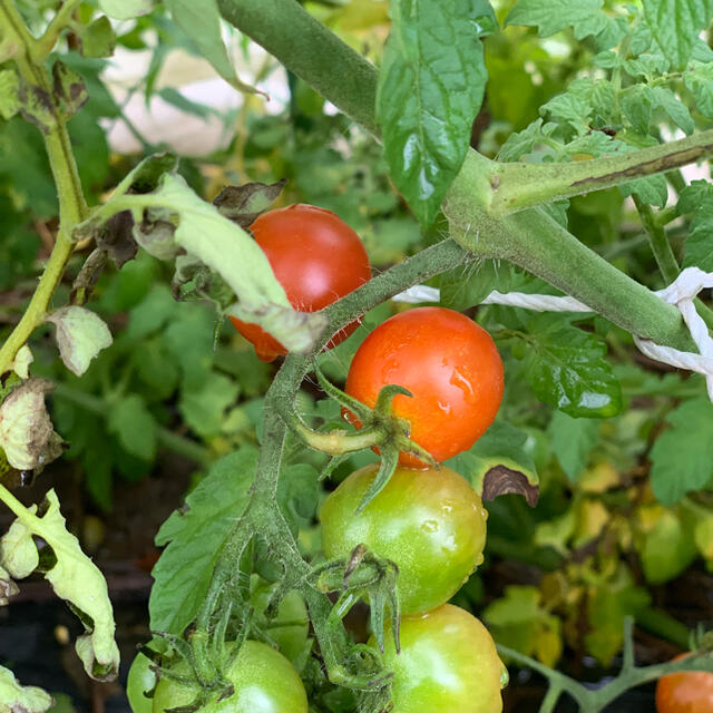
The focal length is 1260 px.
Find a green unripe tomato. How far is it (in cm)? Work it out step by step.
Pixel: (411, 530)
Edges: (326, 499), (480, 555)
Size in pixels = √((480 − 326)² + (555 − 499)²) = 164 px
True size ≈ 3.4 cm
Distance = focal length × true size / size in pixels = 1260 × 3.4 / 164 = 26.1 cm
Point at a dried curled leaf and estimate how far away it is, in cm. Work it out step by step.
Pixel: (247, 201)
Edges: (218, 210), (283, 187)
Size in pixels = √((283 − 218)² + (210 − 187)²) = 69 px
True size ≈ 1.4 cm
Distance = focal length × true size / size in pixels = 1260 × 1.4 / 69 = 25.6 cm
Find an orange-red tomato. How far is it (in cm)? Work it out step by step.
Pixel: (431, 378)
Edges: (375, 329), (487, 427)
Size in pixels = √((487 − 375)² + (427 − 329)²) = 149 px
True size ≈ 3.2 cm
Distance = focal length × true size / size in pixels = 1260 × 3.2 / 149 = 27.1 cm
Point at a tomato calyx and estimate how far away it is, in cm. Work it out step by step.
Pixel: (365, 437)
Edges: (284, 411), (438, 464)
Size in pixels = √((438 − 284)² + (464 − 411)²) = 163 px
True size ≈ 3.2 cm
Distance = focal length × true size / size in pixels = 1260 × 3.2 / 163 = 24.7 cm
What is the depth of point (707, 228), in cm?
28.8
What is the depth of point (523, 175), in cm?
24.6
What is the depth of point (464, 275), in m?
0.296
